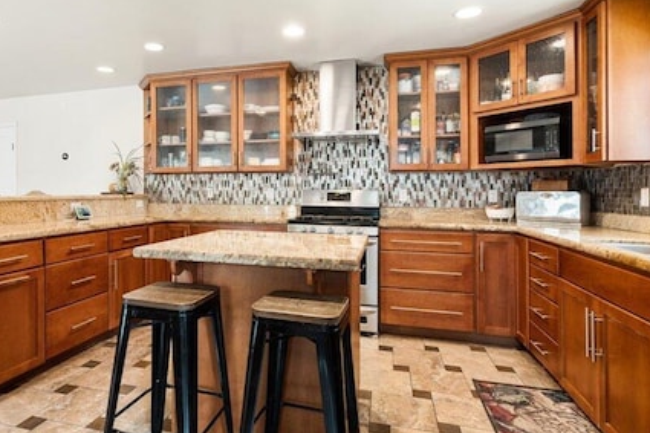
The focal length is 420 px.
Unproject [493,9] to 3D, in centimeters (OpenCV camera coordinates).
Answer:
(107, -135, 283)

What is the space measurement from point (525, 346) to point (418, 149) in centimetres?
170

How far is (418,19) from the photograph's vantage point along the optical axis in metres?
2.91

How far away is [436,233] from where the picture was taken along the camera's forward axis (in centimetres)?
331

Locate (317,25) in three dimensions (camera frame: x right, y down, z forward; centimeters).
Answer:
(-7, -137, 293)

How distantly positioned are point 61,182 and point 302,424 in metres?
4.44

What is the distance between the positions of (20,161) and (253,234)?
4368 mm

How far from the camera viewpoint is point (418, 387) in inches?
101

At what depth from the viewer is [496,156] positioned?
344 centimetres

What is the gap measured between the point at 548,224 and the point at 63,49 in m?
4.03

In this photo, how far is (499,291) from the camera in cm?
326

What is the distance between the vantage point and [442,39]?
3.33m

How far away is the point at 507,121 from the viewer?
11.4 feet

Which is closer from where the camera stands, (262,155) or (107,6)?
(107,6)

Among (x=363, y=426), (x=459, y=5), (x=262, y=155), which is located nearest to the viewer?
(x=363, y=426)

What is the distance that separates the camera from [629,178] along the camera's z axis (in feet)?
9.97

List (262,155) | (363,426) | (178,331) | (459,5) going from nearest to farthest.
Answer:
(178,331)
(363,426)
(459,5)
(262,155)

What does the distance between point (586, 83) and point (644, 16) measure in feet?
1.42

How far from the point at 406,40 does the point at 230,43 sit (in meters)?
1.39

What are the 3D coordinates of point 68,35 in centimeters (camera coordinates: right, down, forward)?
(-198, -139, 290)

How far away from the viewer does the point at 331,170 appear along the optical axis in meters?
4.10

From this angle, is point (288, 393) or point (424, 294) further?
point (424, 294)

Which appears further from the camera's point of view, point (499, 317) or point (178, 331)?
point (499, 317)
